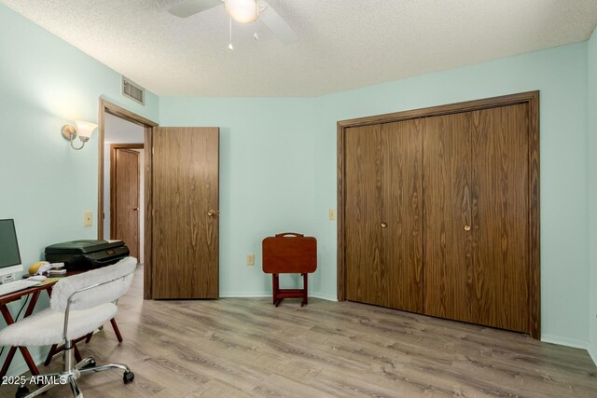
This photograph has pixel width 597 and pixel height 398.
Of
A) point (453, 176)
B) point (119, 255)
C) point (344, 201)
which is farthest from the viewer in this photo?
point (344, 201)

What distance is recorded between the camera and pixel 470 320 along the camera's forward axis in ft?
8.68

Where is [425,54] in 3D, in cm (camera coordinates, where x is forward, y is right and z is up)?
(245, 101, 115)

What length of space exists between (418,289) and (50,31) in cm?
356

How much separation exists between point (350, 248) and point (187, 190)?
6.04 ft

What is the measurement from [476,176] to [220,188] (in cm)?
253

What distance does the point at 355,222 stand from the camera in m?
3.21

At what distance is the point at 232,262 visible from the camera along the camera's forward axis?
3436mm

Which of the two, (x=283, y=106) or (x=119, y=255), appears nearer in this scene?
(x=119, y=255)

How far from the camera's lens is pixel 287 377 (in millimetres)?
1856

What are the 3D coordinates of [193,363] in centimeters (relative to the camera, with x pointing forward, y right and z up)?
(203, -69, -108)

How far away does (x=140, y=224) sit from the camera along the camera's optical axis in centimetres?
545

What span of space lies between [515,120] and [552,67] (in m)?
0.43

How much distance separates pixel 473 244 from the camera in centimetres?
263

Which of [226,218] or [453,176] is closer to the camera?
[453,176]

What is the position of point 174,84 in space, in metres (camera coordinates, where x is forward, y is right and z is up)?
(3.07, -1.23, 1.14)

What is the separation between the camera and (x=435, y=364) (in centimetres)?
201

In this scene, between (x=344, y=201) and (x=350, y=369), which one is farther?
(x=344, y=201)

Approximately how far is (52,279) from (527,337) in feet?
11.0

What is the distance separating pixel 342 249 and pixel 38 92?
9.24 ft

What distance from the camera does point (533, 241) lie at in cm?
236

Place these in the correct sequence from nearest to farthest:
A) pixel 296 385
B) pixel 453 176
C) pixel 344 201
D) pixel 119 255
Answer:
pixel 296 385 < pixel 119 255 < pixel 453 176 < pixel 344 201

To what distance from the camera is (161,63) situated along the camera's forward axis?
261cm
